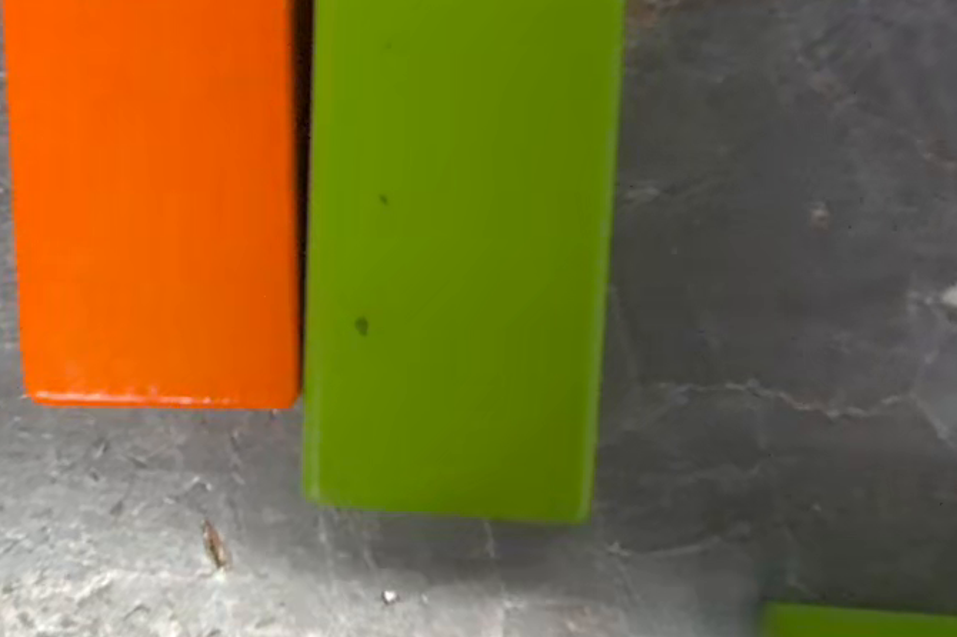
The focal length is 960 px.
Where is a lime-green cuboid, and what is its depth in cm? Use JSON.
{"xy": [462, 183], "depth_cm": 9.4}
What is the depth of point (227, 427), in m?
0.13
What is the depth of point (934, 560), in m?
0.12
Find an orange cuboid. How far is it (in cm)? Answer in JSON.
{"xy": [147, 80], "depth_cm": 9.8}
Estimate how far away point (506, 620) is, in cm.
13.1
